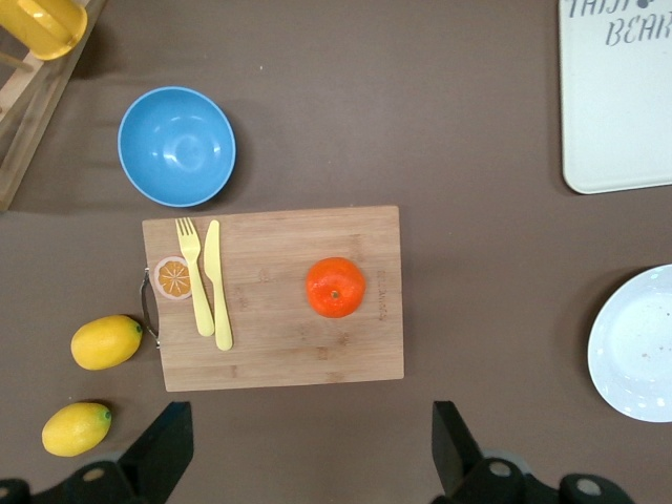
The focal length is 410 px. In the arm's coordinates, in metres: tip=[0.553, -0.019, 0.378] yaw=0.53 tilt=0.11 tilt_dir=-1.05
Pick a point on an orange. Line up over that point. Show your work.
Orange: at (334, 280)
Going straight down, the gripper lands at: (331, 248)
Gap right in the image ≈ 0.003 m
Gap up in the image ≈ -0.028 m
Image right, in the arm's axes = (cos(yaw), sin(yaw)) = (cos(0.53), sin(0.53)) = (0.863, 0.506)
Image up, in the arm's axes = (-sin(yaw), cos(yaw)) = (-0.506, 0.863)
Move = gap right × image right + gap up × image up = 0.003 × (0.863, 0.506) + (-0.028) × (-0.506, 0.863) = (0.017, -0.023) m
Target = tip + move = (0.553, -0.019) + (0.017, -0.023) = (0.570, -0.042) m
Distance to move = √(0.017² + (-0.023)²) = 0.029 m
Lined up before the move (within 0.02 m)? 0.029 ≥ 0.02, so no
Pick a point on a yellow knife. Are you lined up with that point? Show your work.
Yellow knife: at (211, 254)
Going straight down, the gripper lands at: (331, 248)
Gap right in the image ≈ -0.154 m
Gap up in the image ≈ -0.004 m
Image right, in the arm's axes = (cos(yaw), sin(yaw)) = (cos(0.53), sin(0.53)) = (0.863, 0.506)
Image up, in the arm's axes = (-sin(yaw), cos(yaw)) = (-0.506, 0.863)
Move = gap right × image right + gap up × image up = -0.154 × (0.863, 0.506) + (-0.004) × (-0.506, 0.863) = (-0.131, -0.081) m
Target = tip + move = (0.553, -0.019) + (-0.131, -0.081) = (0.422, -0.100) m
Distance to move = √((-0.131)² + (-0.081)²) = 0.154 m
Lined up (within 0.02 m)? 0.154 ≥ 0.02, so no
